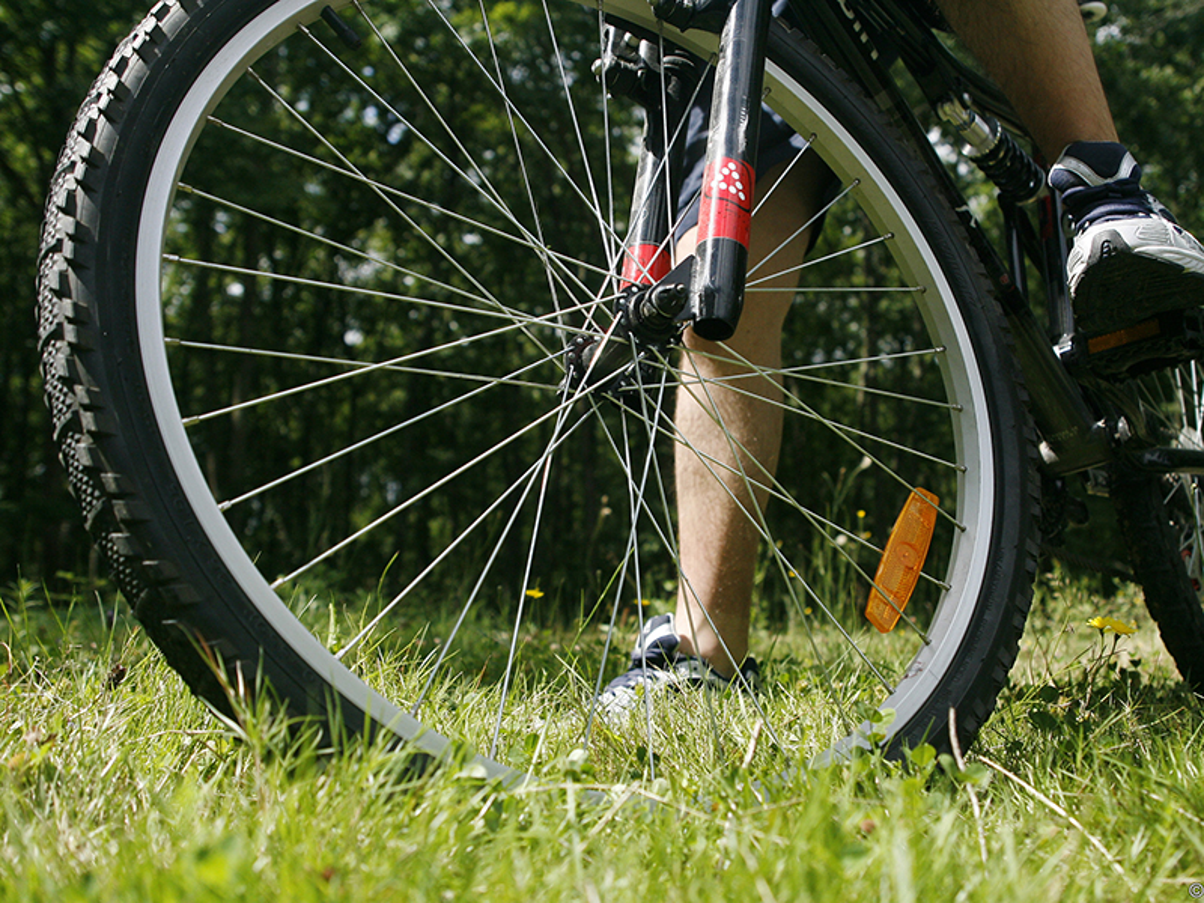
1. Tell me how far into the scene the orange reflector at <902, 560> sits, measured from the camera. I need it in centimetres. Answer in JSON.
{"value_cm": 72.7}
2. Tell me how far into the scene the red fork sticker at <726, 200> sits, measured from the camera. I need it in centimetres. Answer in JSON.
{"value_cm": 64.0}
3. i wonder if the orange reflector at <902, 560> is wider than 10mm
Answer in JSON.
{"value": true}
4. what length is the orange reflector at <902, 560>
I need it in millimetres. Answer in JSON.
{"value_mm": 97}
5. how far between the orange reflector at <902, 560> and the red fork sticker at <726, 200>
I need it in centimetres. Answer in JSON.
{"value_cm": 26.6}
